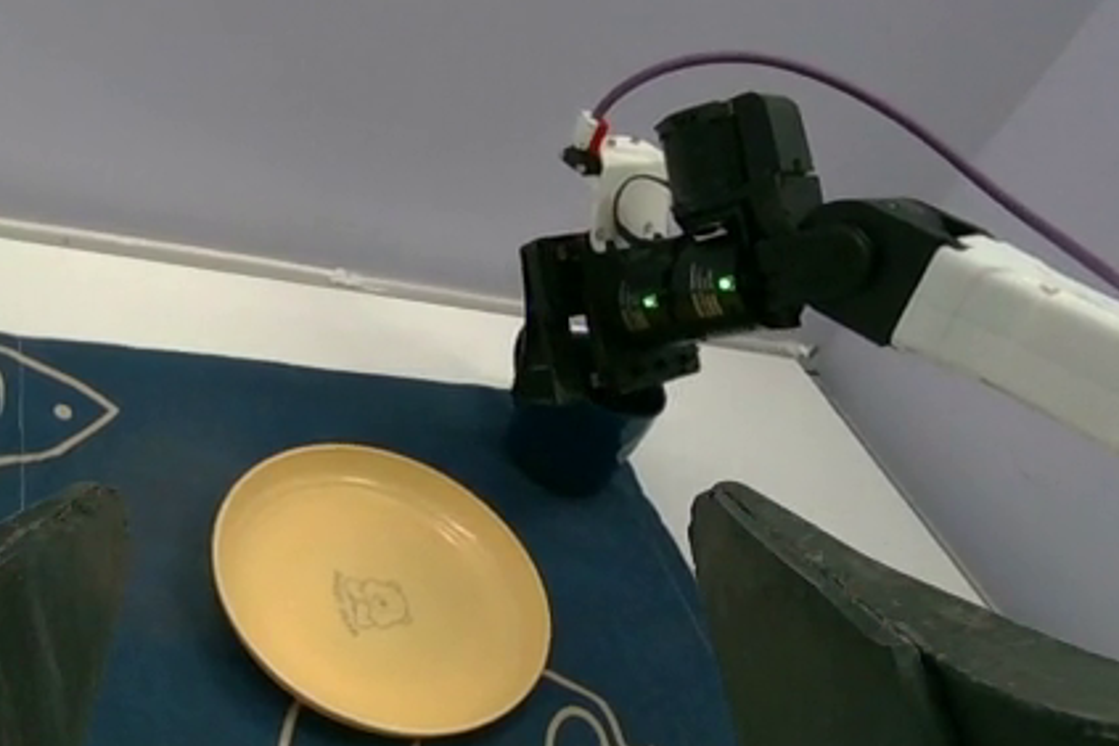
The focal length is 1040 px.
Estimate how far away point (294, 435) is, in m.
0.664
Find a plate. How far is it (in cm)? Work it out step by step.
Pixel: (379, 591)
Opposite edges: (219, 511), (541, 672)
Size in the image = sqrt((541 - 219)^2 + (672 - 511)^2) = 360 px
Real size: about 19.9 cm
Depth = focal length * real size / size in the image = 1040 * 19.9 / 360 = 57.5 cm
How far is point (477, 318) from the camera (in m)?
0.868
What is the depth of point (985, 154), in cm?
96.4
